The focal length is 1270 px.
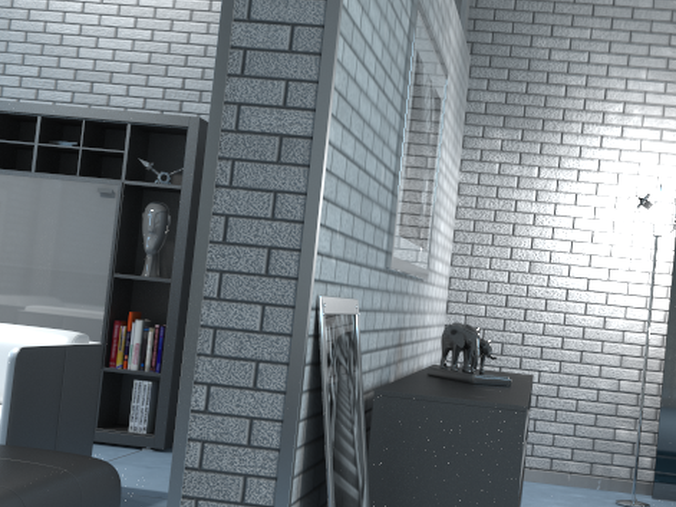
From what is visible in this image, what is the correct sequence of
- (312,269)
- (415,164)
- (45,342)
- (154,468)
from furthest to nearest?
(154,468) > (45,342) > (415,164) > (312,269)

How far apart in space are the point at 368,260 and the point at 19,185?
3.86 m

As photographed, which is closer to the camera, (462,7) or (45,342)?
(45,342)

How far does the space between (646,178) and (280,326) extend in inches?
187

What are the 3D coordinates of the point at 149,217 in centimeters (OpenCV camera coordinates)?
(-109, -21, 745)

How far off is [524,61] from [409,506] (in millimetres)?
4069

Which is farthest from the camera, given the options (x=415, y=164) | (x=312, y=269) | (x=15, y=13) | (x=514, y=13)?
(x=15, y=13)

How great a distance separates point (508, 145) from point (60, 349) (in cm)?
331

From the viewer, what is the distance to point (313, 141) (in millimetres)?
3231

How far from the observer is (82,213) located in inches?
293

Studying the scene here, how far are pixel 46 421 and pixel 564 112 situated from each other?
376 cm

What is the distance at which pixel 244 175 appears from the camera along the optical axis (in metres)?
3.26

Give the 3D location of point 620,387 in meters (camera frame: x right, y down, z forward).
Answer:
(1.67, 0.79, 7.46)

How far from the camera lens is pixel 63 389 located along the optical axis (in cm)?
545

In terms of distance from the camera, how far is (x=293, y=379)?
3210mm

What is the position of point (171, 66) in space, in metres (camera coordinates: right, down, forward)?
(-1.04, -1.17, 8.00)

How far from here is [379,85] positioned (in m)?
4.08

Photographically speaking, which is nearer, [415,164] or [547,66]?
[415,164]

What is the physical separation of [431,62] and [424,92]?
0.73ft

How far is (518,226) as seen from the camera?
25.0ft

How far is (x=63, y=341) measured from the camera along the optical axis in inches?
223

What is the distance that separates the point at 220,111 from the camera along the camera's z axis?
3.28 m

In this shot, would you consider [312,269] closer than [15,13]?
Yes
